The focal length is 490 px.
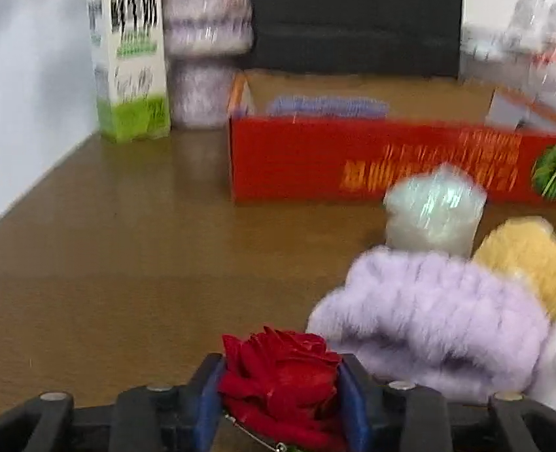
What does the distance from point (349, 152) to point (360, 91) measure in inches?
9.19

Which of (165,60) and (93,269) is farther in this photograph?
(165,60)

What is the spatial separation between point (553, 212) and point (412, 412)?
0.38 metres

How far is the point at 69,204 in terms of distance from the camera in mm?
397

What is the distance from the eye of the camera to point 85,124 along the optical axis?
727 mm

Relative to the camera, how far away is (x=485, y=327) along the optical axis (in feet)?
0.55

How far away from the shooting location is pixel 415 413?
8.9 cm

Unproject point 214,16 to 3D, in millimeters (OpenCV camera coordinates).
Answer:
(-76, -250, 543)

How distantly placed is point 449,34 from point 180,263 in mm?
452

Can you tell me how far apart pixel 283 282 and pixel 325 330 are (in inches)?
3.48

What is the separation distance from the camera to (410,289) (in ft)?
0.63

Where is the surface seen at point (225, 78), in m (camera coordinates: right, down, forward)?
(-0.065, -0.186, 0.594)

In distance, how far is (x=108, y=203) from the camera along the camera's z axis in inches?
15.65

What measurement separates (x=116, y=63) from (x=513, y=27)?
0.57 meters

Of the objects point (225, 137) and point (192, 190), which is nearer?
point (192, 190)

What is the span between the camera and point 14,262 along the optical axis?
1.005ft

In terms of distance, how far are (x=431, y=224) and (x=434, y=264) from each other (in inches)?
2.55

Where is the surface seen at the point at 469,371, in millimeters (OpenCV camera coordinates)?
(74, 56, 173)

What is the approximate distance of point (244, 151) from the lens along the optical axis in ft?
1.22

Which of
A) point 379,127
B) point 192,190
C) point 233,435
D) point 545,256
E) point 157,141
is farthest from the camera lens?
point 157,141

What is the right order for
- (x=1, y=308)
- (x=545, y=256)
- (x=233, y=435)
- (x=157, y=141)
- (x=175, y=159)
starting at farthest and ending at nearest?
(x=157, y=141), (x=175, y=159), (x=1, y=308), (x=545, y=256), (x=233, y=435)

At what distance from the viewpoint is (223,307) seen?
0.27 meters

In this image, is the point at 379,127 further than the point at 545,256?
Yes
